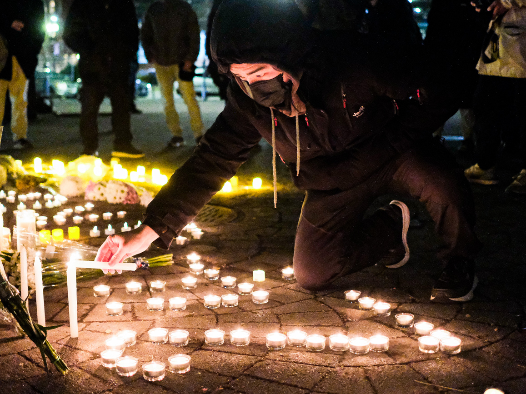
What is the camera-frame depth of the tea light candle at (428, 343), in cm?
286.1
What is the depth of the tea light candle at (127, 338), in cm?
298.2
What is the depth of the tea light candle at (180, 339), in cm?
299.0
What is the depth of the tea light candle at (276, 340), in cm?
294.9
